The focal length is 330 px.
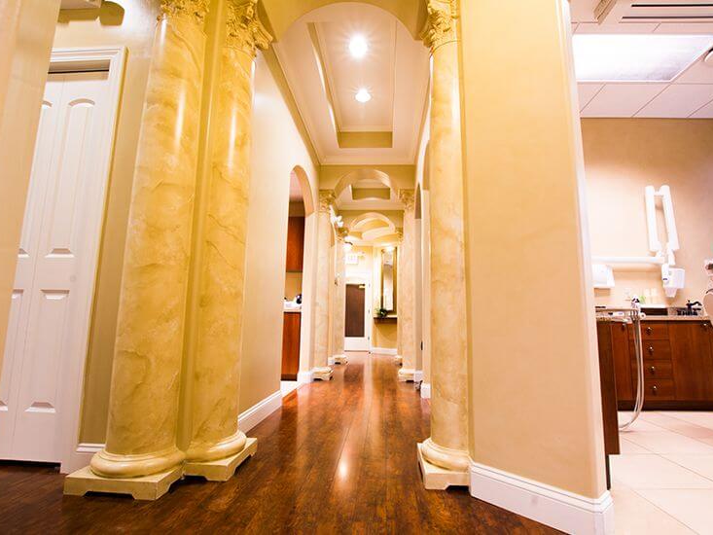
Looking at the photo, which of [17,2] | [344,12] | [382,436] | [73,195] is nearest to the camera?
[17,2]

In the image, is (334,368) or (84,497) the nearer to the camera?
(84,497)

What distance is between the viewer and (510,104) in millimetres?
1555

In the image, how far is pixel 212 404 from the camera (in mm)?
1733

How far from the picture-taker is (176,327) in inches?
65.7

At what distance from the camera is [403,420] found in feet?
8.90

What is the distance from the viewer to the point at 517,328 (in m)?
1.43

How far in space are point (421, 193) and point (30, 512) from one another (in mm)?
3949

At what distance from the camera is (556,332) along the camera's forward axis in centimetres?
133

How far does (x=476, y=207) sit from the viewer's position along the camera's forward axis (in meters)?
1.64

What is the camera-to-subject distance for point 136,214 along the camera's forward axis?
5.37 feet

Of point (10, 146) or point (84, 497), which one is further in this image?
point (84, 497)

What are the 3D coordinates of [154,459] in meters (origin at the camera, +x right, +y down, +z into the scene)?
(-0.94, 0.89, 1.54)

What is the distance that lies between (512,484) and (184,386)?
1.63 metres

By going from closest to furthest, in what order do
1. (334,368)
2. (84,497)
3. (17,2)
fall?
(17,2) → (84,497) → (334,368)

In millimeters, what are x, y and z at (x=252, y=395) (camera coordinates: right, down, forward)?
(-798, 986, 2536)

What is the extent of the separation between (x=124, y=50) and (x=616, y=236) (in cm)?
505

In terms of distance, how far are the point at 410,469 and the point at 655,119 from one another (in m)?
5.23

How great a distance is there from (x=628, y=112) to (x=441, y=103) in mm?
3825

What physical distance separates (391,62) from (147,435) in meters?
3.75

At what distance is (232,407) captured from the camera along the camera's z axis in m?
1.83

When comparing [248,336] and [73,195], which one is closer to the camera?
[73,195]

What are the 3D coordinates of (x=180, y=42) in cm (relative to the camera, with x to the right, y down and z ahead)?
(-94, -120, 177)
